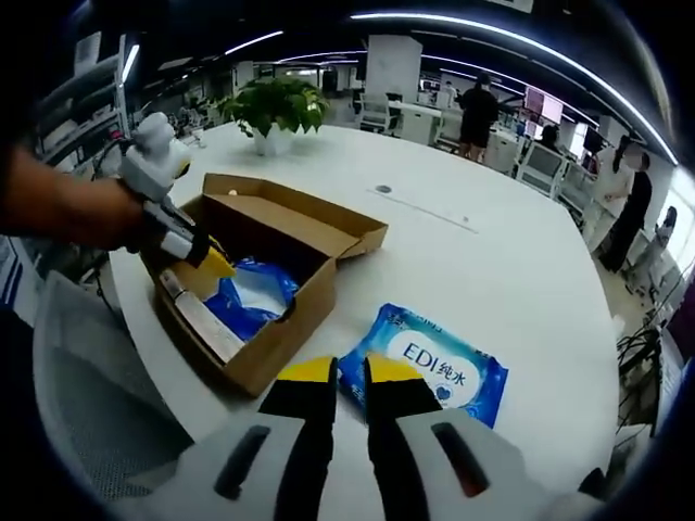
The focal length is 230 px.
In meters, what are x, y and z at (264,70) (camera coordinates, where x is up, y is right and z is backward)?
(5.211, -2.342, -4.460)

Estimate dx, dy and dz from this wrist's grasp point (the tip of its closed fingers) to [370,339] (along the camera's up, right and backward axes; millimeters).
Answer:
(-28, 11, -93)

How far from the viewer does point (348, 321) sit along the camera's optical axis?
0.917ft

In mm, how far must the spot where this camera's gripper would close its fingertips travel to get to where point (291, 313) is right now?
96

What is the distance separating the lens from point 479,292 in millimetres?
319

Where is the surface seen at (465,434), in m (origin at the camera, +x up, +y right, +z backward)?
(-0.052, 0.034, -0.045)

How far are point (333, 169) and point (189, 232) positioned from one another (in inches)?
19.93

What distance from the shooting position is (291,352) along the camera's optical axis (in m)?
0.228

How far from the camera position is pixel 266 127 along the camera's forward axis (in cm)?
57.0

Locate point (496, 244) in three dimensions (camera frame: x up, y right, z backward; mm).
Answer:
(26, 315, -413)

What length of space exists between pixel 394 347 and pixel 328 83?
649.3 centimetres

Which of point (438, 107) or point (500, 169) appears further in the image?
point (438, 107)

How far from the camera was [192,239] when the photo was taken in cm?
20.2

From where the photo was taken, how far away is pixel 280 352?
206 mm

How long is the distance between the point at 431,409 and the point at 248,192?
1.593 ft

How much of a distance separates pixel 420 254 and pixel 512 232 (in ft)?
0.954

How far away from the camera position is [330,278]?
245 millimetres

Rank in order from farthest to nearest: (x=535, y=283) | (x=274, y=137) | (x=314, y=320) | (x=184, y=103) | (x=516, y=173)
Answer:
(x=184, y=103) → (x=516, y=173) → (x=274, y=137) → (x=535, y=283) → (x=314, y=320)

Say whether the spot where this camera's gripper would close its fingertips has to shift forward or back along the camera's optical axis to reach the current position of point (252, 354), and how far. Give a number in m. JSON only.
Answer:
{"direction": "forward", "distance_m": 0.038}

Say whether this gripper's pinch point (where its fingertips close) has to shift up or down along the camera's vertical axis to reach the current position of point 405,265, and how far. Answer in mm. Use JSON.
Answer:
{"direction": "up", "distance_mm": 42}

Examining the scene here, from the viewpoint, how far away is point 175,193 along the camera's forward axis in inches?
21.28

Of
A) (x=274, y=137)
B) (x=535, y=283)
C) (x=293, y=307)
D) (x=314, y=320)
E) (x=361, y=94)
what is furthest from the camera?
(x=361, y=94)

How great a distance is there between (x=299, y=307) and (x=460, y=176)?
0.716 m

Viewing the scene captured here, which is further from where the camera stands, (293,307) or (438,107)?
(438,107)

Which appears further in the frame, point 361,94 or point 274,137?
point 361,94

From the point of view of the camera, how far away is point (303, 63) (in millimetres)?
4358

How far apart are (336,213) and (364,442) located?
1.136ft
